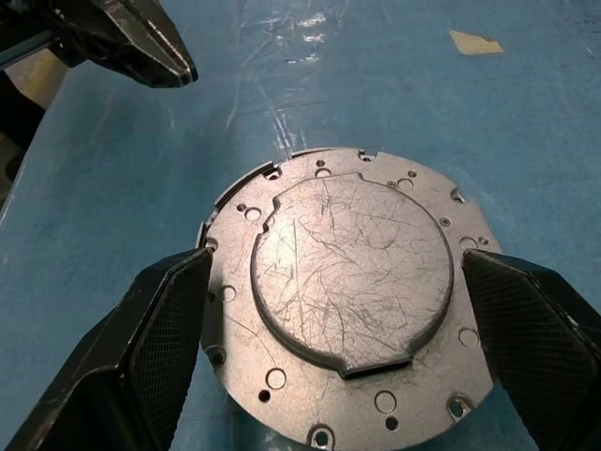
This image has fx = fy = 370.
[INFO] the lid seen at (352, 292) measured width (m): 0.053
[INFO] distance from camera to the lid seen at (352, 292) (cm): 9.5
